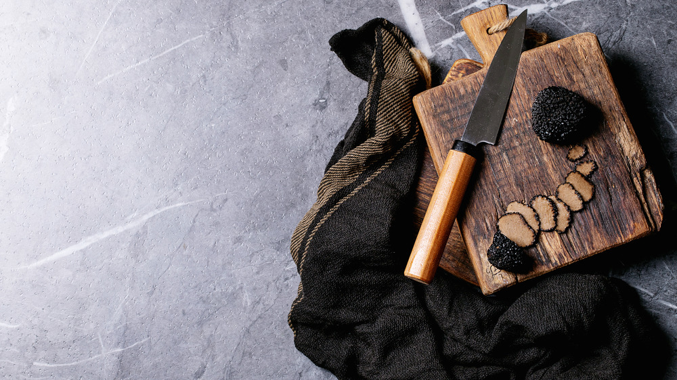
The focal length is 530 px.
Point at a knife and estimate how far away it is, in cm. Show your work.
Pixel: (467, 154)
Endpoints: (414, 278), (526, 12)
Span in the image = √((526 - 414)² + (278 - 12)²) = 289 px
Actual span ≈ 26.4 cm
Distance from the camera = focal length · actual span / span in the image = 530 · 26.4 / 289 = 48.4 cm
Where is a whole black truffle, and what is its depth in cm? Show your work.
Pixel: (560, 115)
Endpoints: (531, 107), (590, 124)
Span in the image = √((590 - 531)² + (124 - 107)²) = 61 px
Actual span ≈ 5.3 cm
Distance from the camera = focal length · actual span / span in the image = 530 · 5.3 / 61 = 46.0 cm
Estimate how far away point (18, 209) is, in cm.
63.8
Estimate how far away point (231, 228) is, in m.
0.610
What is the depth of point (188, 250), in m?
0.615
